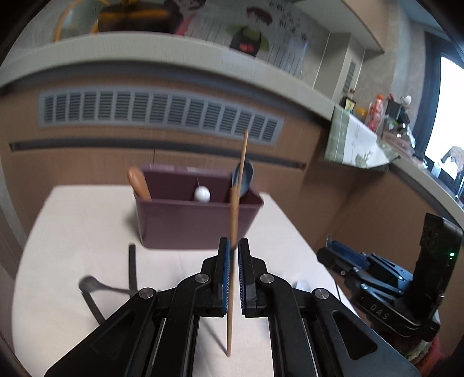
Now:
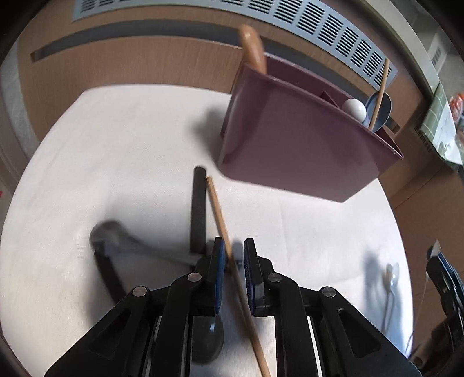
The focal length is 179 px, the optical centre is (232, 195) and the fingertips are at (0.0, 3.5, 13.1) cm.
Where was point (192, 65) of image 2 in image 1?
[122, 170]
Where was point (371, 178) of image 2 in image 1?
[246, 227]
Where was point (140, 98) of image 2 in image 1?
[92, 198]
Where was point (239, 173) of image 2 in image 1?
[152, 245]
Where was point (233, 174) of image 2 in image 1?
[149, 246]
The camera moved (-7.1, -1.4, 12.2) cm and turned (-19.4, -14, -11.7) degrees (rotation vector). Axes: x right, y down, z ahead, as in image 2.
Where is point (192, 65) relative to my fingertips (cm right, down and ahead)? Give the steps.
Match in image 1: (122, 170)
Lens distortion: too large to triangulate
Estimated depth ≈ 21.4 cm
Right of the camera ≈ -6.1 cm
Down from the camera ≈ -19.9 cm
Offset = (right, down, depth) - fingertips = (-6.1, -19.9, 21.4) - (0.0, 3.5, 13.1) = (-6.1, -23.4, 8.3) cm
Would closing now pinch that exact spot? no
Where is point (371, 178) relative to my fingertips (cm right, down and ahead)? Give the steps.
Match in image 1: (246, 227)
Lens distortion: too large to triangulate
Estimated depth ≈ 15.7 cm
Right of the camera ≈ 15.8 cm
Down from the camera ≈ -2.0 cm
Offset = (right, down, depth) - fingertips = (15.8, -2.0, 15.7) - (0.0, 3.5, 13.1) = (15.8, -5.5, 2.6) cm
Would closing now pinch that exact spot? no
